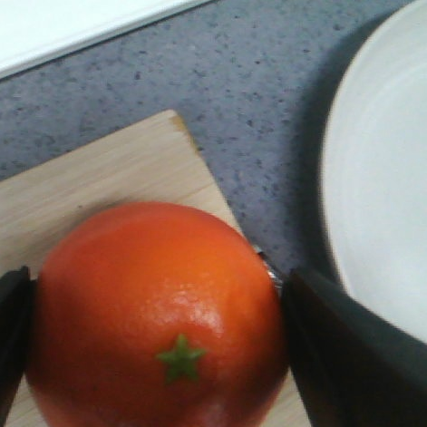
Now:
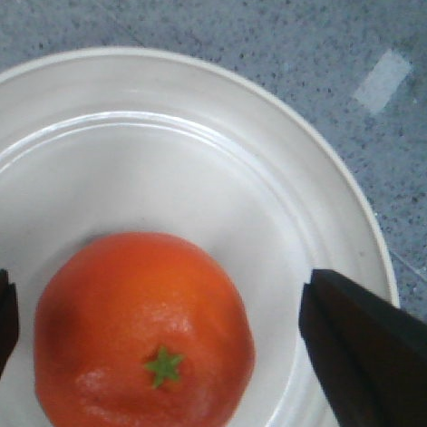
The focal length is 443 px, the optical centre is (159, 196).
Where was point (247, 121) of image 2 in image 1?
out of view
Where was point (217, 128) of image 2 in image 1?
out of view
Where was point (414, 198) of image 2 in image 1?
out of view
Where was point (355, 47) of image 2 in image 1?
out of view
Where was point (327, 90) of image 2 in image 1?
out of view
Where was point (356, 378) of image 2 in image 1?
on the gripper
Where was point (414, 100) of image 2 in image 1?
out of view
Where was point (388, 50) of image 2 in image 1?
out of view
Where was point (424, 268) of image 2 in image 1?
out of view
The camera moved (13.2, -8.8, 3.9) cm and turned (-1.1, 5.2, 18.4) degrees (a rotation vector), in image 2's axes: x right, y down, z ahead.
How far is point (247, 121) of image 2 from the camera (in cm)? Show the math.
In image 1: out of view, so can't triangulate
Depth ≈ 19.2 cm
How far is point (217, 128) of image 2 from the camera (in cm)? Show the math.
In image 1: out of view, so can't triangulate
Depth ≈ 19.6 cm
